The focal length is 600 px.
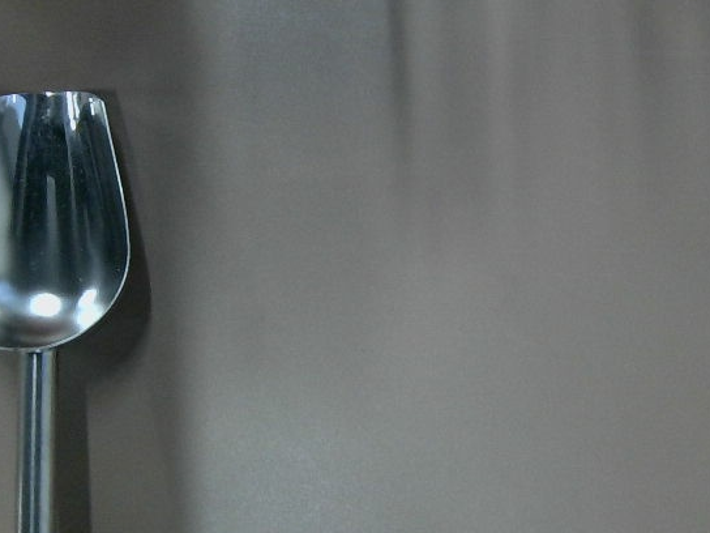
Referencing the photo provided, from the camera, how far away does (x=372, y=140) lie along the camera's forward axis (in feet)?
1.182

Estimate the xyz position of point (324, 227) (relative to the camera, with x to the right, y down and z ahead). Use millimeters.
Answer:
(-18, -23, 358)

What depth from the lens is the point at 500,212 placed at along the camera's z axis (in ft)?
1.206

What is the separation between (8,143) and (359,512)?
28.7cm

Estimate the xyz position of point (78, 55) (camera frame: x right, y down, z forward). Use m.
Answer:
(-0.159, -0.121, 0.344)

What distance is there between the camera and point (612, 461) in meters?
0.374

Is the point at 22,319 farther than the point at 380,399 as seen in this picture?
No

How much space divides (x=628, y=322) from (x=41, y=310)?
0.337 m

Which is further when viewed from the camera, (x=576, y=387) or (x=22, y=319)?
(x=576, y=387)

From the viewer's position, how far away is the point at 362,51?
0.360 m

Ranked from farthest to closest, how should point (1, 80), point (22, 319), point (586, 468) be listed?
point (586, 468), point (1, 80), point (22, 319)

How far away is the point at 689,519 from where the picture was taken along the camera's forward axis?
0.379 meters

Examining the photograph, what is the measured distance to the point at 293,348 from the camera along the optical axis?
35.6cm

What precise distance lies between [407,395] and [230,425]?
0.106 metres

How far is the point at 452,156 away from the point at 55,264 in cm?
23.2

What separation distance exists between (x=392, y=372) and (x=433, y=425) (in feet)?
0.133

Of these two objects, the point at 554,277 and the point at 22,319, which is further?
the point at 554,277

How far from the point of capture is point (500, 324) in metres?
0.367

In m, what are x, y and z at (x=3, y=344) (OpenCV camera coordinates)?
(-0.174, 0.038, 0.294)

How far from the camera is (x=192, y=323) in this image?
0.350 meters

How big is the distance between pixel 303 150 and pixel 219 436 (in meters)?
0.175

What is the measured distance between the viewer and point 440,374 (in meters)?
0.364

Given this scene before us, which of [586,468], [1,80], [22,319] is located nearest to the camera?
[22,319]
